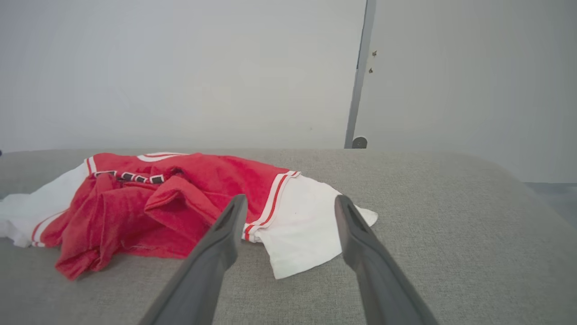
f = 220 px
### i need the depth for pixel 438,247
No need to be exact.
0.23 m.

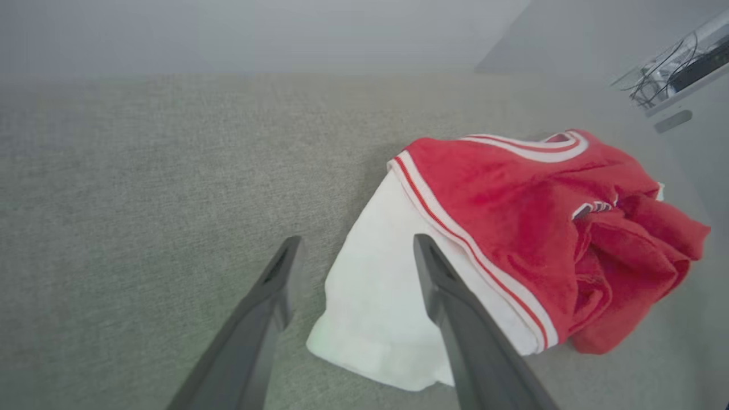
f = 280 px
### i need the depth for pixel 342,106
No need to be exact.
0.24 m.

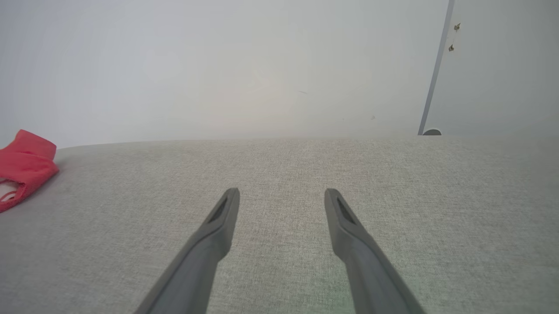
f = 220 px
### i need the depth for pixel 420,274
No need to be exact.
0.13 m.

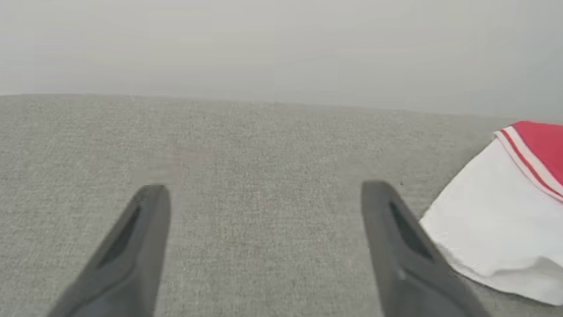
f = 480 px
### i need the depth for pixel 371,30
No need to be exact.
0.57 m.

